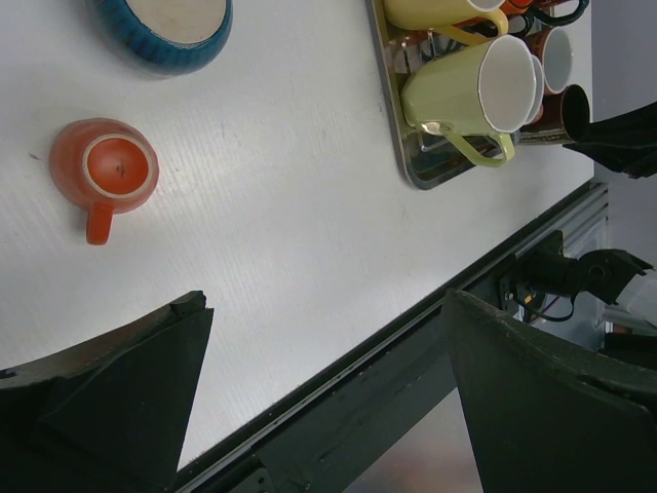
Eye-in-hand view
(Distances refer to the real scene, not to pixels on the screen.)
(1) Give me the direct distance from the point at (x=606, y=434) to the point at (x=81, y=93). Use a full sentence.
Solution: distance from the point at (x=606, y=434) to the point at (x=81, y=93) is roughly 31.7 centimetres
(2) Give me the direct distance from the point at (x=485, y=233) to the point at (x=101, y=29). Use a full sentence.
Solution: distance from the point at (x=485, y=233) to the point at (x=101, y=29) is roughly 49.0 centimetres
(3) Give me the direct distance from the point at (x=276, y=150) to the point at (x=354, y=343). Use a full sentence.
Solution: distance from the point at (x=276, y=150) to the point at (x=354, y=343) is roughly 22.3 centimetres
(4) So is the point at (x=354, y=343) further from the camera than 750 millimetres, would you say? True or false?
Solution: false
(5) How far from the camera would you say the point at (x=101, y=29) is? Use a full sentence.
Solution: In this image, the depth of the point at (x=101, y=29) is roughly 26.0 centimetres.
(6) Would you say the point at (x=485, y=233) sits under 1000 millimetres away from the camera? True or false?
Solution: true
